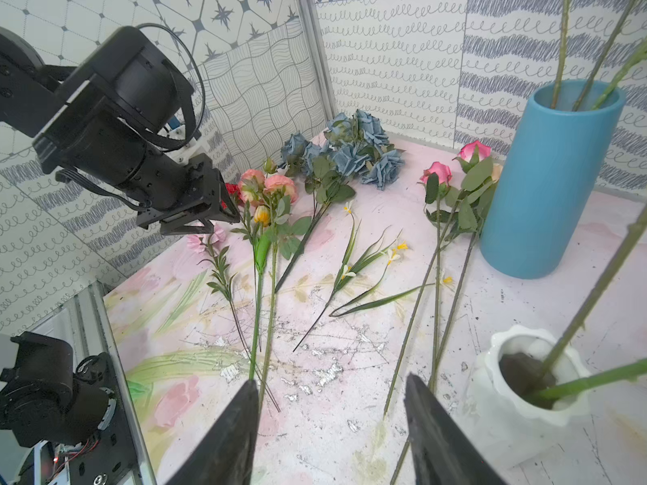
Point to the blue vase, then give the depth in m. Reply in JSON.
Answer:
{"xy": [548, 181], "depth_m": 0.269}

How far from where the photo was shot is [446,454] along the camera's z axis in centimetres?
6.4

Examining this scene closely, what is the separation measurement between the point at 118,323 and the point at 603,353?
0.72m

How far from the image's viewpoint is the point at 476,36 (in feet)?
1.50

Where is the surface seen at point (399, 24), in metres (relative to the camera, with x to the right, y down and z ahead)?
(0.154, -0.413, 0.538)

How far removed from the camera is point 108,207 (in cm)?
56.4

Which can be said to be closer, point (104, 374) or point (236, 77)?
point (104, 374)

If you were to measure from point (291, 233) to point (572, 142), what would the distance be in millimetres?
418

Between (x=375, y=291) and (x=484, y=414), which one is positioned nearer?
(x=484, y=414)

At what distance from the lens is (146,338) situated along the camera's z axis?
18.62 inches

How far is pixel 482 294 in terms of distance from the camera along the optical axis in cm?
37.4

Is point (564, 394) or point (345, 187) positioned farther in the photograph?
point (345, 187)

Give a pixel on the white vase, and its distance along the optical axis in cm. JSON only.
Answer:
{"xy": [484, 384], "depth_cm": 17.3}

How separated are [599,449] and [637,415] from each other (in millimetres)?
52

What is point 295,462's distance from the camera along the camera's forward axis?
1.015ft

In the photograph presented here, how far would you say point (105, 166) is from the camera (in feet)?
0.81

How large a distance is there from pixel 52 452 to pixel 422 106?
2.709 ft

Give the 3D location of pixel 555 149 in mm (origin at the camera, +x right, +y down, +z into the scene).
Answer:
(219, -82, 250)

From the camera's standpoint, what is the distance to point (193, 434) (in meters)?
0.36
